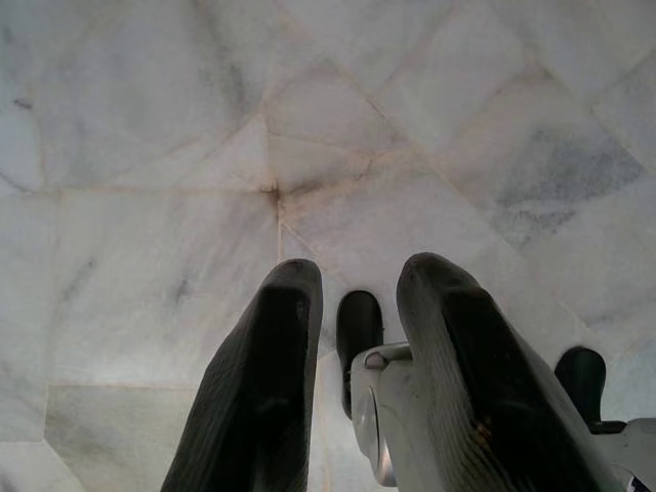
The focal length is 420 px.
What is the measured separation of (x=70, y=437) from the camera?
663 millimetres

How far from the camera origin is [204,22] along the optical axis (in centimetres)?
71.2

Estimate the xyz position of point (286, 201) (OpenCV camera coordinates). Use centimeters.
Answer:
(-7.2, -7.3, 67.9)

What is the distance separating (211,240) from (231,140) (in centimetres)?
16.9

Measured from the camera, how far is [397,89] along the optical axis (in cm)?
69.0

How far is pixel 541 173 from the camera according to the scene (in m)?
0.673

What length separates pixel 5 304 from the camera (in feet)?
2.241

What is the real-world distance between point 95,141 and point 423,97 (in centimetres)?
55.7

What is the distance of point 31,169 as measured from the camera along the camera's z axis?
2.299 feet

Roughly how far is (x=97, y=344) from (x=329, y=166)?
1.563 ft

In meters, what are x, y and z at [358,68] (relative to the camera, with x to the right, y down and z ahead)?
(0.047, -0.298, 0.695)

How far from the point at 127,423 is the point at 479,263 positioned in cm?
61.8

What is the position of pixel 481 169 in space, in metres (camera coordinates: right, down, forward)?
(0.246, -0.124, 0.675)

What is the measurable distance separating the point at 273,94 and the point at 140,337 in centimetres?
45.5

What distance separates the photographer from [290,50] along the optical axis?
2.301ft

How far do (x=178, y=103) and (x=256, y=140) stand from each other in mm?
151

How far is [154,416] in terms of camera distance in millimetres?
661

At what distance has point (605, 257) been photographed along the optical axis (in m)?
0.660
